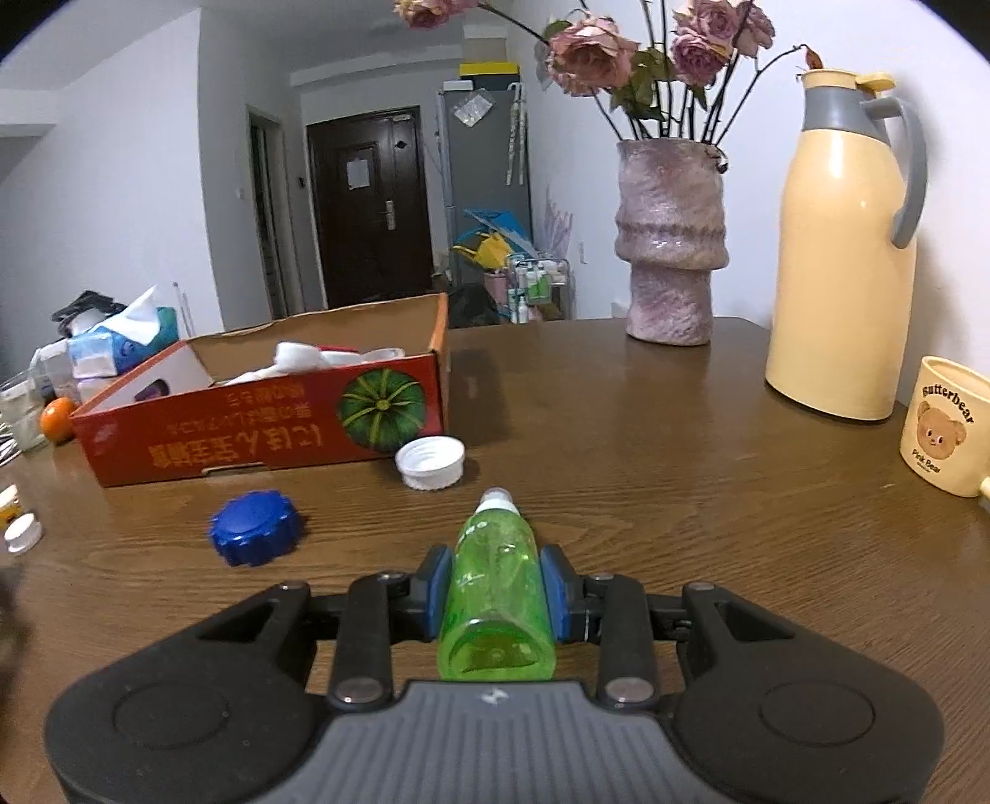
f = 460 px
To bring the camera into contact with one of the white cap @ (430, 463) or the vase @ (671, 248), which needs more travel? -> The vase
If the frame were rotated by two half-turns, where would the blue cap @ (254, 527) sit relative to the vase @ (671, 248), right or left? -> Left
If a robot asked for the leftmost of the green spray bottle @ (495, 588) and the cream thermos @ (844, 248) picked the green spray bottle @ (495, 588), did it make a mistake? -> No
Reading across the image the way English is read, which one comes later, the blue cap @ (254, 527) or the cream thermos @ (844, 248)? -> The cream thermos
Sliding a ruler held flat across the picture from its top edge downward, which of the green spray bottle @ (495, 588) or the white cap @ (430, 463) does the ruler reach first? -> The white cap
